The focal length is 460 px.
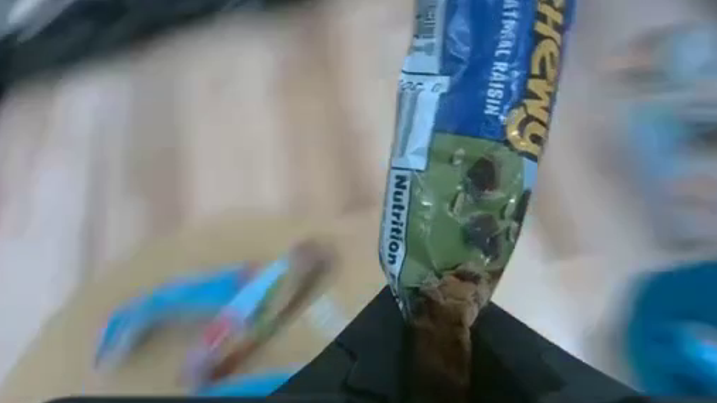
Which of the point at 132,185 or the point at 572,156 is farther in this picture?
the point at 132,185

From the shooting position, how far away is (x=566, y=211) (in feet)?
1.088

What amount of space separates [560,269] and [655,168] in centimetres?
10.7

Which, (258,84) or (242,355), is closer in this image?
(242,355)

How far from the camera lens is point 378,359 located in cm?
6.8

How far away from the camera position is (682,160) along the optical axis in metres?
0.327

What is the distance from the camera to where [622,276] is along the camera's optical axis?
30.0cm

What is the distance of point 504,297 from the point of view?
12.33 inches

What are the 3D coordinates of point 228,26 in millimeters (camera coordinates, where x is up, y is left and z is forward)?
(191, 141, 520)

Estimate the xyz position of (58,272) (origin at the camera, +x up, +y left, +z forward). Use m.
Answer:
(-0.062, 0.262, 0.412)

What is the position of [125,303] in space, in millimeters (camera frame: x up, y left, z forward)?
(-83, 189, 378)

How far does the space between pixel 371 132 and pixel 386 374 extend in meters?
0.353

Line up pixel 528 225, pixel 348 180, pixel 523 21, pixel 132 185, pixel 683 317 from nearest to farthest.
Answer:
pixel 523 21
pixel 683 317
pixel 528 225
pixel 348 180
pixel 132 185

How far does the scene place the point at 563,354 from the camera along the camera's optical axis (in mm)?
69

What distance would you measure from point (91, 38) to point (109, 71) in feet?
0.145

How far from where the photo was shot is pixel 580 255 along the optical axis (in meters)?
0.314

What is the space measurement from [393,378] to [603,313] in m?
0.281

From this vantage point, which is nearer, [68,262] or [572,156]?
[572,156]

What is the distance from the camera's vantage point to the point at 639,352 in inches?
10.78

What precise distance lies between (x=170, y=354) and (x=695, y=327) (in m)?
0.362

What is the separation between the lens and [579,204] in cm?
33.2

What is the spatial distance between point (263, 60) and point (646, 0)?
36.3cm

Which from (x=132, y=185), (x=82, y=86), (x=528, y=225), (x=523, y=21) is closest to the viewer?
(x=523, y=21)
